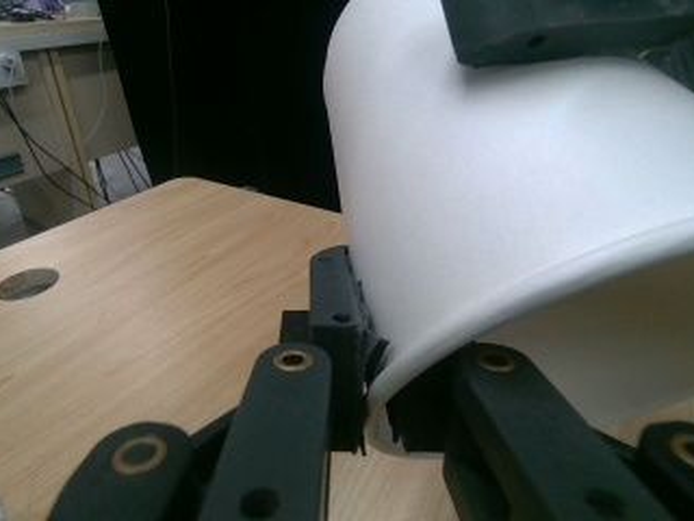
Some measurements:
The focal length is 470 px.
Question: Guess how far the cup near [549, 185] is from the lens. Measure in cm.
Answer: 6.9 cm

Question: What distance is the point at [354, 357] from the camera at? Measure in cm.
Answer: 7.9 cm

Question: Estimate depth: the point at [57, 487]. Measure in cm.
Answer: 22.2 cm

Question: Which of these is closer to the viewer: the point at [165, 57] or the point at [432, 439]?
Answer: The point at [432, 439]

